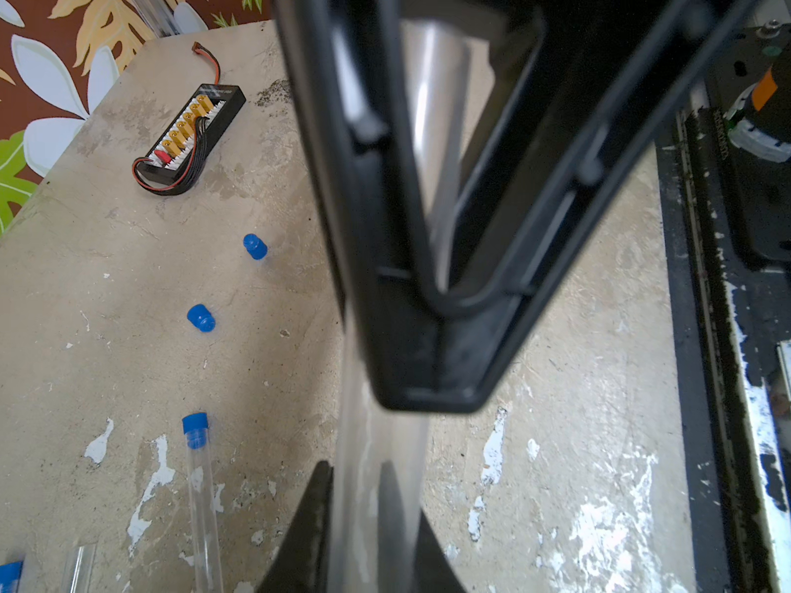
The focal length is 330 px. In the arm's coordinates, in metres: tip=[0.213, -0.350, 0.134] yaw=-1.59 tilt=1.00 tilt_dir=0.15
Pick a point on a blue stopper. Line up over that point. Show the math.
Blue stopper: at (255, 245)
Where the gripper would land: (412, 486)
Gap right in the image: about -0.119 m
Gap up in the image: about 0.175 m
Image right, in the arm's axes = (cos(yaw), sin(yaw)) = (cos(-1.59), sin(-1.59)) = (-0.019, -1.000)
Image up, in the arm's axes = (-sin(yaw), cos(yaw)) = (1.000, -0.019)
Move = gap right * image right + gap up * image up = -0.119 * (-0.019, -1.000) + 0.175 * (1.000, -0.019) = (0.177, 0.116) m
New position = tip + move = (0.213, -0.350) + (0.177, 0.116) = (0.390, -0.234) m
Length of the move = sqrt(0.177^2 + 0.116^2) = 0.212 m
Lined up before moving (within 0.02 m)? 0.212 >= 0.02, so no
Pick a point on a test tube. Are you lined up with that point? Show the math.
Test tube: at (196, 447)
Where the gripper would land: (412, 486)
Gap right in the image: about -0.148 m
Gap up in the image: about 0.024 m
Image right, in the arm's axes = (cos(yaw), sin(yaw)) = (cos(-1.59), sin(-1.59)) = (-0.019, -1.000)
Image up, in the arm's axes = (-sin(yaw), cos(yaw)) = (1.000, -0.019)
Move = gap right * image right + gap up * image up = -0.148 * (-0.019, -1.000) + 0.024 * (1.000, -0.019) = (0.027, 0.148) m
New position = tip + move = (0.213, -0.350) + (0.027, 0.148) = (0.240, -0.202) m
Length of the move = sqrt(0.027^2 + 0.148^2) = 0.150 m
Lined up (within 0.02 m)? 0.150 >= 0.02, so no
